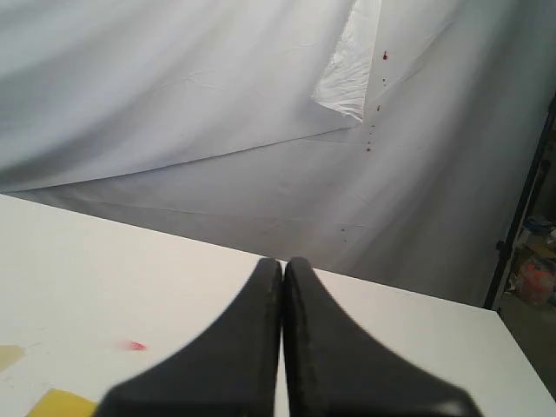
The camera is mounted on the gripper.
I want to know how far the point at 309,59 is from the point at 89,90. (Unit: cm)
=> 60.0
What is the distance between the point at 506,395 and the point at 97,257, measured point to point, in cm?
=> 55.1
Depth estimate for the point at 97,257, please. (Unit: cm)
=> 61.8
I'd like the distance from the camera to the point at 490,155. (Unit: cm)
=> 118.9
